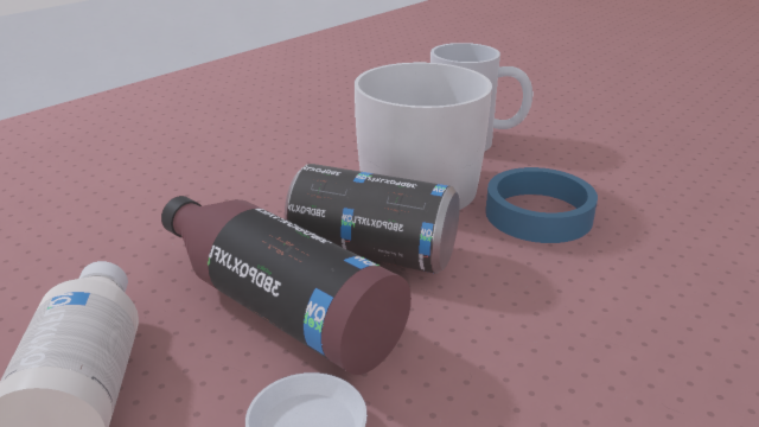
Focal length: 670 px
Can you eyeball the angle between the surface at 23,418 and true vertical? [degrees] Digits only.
0
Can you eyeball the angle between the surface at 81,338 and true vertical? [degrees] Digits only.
62
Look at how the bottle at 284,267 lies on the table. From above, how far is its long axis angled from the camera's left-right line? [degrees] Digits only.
41
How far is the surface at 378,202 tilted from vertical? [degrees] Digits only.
52
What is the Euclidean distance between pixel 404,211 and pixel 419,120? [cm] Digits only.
9.3
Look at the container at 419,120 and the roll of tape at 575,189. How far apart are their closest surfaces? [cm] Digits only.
1.2
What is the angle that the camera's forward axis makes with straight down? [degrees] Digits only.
60
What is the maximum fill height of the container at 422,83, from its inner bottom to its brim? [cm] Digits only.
9.7
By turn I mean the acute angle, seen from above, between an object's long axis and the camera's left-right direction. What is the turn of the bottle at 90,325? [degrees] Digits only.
83
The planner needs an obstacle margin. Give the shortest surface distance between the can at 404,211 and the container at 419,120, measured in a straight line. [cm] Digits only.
2.9
